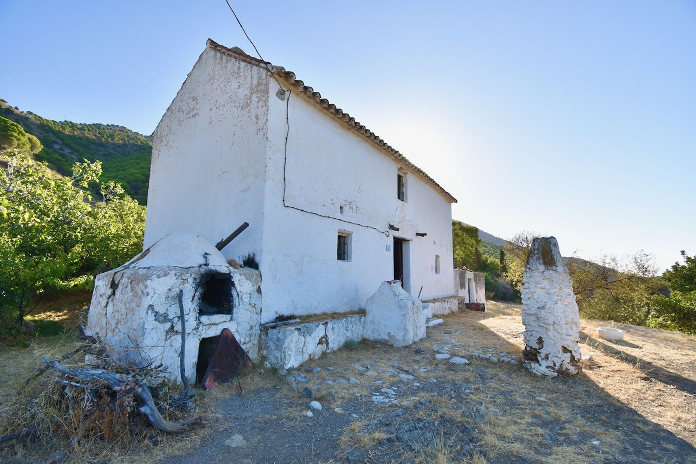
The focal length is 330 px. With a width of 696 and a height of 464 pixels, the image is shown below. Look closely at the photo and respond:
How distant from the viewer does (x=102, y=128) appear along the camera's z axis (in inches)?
1754

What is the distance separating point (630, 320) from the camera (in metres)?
15.9

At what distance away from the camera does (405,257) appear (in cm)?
1144

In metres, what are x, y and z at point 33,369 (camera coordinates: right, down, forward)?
(-5.52, 2.41, 5.77)

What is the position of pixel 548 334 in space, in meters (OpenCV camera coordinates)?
(3.47, 1.77, 5.69)

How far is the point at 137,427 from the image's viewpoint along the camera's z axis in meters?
3.44

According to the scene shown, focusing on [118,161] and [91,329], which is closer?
[91,329]

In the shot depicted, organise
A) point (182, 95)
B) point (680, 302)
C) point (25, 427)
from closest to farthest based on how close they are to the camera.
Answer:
point (25, 427)
point (182, 95)
point (680, 302)

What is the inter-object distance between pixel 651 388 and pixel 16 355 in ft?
38.1

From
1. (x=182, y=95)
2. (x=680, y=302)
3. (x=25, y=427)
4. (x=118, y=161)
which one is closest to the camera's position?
(x=25, y=427)

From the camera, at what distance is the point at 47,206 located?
8594 millimetres

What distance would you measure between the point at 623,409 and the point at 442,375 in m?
2.43

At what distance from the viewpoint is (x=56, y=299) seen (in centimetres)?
1034

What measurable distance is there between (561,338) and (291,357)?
4.64 metres

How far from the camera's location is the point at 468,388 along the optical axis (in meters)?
5.06

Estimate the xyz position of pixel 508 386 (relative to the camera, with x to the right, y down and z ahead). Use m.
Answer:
(2.54, 2.44, 5.19)

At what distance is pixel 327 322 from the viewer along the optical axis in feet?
21.5

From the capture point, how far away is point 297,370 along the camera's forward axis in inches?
222

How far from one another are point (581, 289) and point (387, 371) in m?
12.1

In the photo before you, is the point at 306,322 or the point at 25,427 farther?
the point at 306,322

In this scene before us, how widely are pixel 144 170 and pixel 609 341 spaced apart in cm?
3575

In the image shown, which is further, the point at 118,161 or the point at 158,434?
the point at 118,161

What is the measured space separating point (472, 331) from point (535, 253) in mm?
4195
